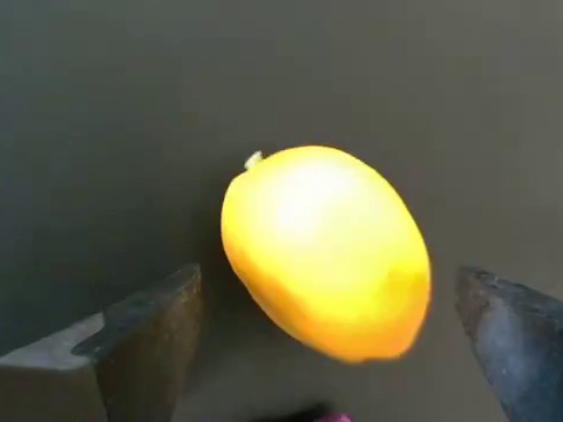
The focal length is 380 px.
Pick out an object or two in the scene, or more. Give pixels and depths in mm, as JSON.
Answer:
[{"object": "orange fruit", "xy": [325, 251], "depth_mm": 99}]

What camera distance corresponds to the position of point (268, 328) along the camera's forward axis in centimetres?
14.6

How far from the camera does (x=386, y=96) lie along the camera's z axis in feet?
0.548

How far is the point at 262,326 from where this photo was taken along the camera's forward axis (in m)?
0.145

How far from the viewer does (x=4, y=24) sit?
0.387 feet

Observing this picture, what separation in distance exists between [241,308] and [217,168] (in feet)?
0.174

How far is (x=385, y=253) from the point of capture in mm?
102

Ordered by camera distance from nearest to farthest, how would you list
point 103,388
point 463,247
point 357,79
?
point 103,388
point 357,79
point 463,247

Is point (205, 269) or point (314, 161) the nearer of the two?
point (314, 161)

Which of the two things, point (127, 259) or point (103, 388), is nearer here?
point (103, 388)

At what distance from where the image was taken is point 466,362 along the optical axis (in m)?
0.182

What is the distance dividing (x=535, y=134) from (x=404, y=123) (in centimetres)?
9.0

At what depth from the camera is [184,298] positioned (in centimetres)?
9.1

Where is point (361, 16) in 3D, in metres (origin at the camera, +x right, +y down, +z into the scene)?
(0.035, -0.084, 0.163)

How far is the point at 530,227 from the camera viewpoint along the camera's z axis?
20.0 centimetres

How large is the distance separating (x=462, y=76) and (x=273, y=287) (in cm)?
15.0

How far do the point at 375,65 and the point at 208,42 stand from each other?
73 mm

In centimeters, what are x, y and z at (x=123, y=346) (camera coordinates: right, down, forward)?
(-2.7, 2.3, 6.6)
